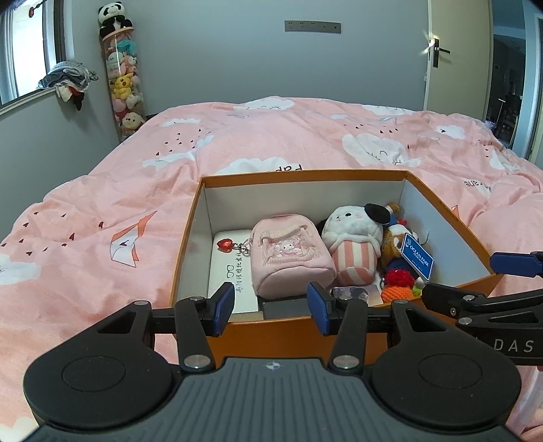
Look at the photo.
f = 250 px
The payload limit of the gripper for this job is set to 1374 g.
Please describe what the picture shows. A black gripper is positioned in front of an open box holding a pink pouch, soft toys and other small items, set on pink patterned bedding in a grey-walled room.
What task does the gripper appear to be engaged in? The gripper appears to be handling or sorting items in an open box on a bed.
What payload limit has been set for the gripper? The payload limit has been set to 1374 g.
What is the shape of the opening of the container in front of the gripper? The opening is roughly rectangular.
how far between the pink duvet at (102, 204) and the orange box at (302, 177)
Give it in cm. 35.9
